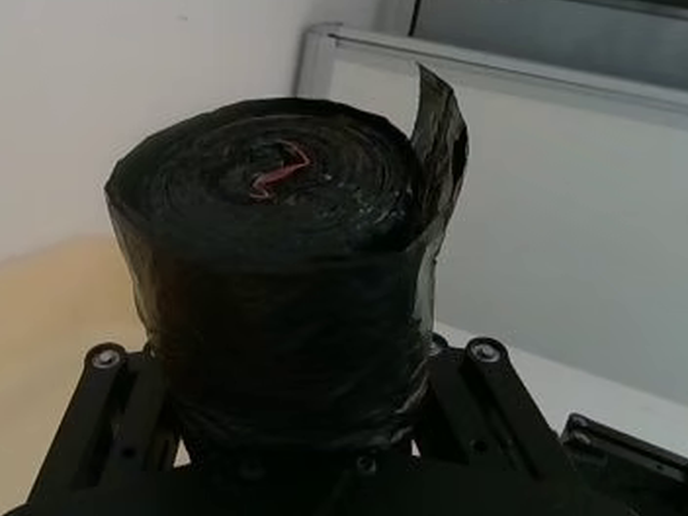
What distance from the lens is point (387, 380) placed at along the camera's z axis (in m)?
0.128

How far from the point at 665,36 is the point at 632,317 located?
19.00 inches

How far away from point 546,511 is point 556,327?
0.859 m

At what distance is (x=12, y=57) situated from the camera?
43.3 centimetres

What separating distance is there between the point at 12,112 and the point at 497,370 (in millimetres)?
390

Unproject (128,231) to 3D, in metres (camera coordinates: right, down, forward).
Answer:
(-0.034, -0.004, 0.120)

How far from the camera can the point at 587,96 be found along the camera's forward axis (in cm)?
85.7

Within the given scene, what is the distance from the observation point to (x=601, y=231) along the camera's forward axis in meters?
0.908

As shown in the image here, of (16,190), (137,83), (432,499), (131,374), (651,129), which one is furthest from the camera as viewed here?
(651,129)

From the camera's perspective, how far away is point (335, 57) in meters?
0.869

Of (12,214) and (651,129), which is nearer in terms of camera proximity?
(12,214)

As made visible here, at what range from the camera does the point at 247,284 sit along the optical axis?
11.2 cm

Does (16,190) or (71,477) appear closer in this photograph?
(71,477)

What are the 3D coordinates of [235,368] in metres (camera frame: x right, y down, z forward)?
(-0.018, 0.018, 0.124)

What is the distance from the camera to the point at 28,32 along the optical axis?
438mm

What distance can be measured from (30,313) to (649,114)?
2.197ft

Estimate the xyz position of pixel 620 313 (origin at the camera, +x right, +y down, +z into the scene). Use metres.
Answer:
(0.318, 0.063, 0.930)

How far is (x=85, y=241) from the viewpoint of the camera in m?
0.554

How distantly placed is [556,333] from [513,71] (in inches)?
12.43

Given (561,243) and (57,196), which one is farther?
(561,243)

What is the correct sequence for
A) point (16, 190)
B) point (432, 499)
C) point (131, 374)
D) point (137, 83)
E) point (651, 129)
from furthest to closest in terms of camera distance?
1. point (651, 129)
2. point (137, 83)
3. point (16, 190)
4. point (131, 374)
5. point (432, 499)

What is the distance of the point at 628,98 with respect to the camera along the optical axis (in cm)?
84.9
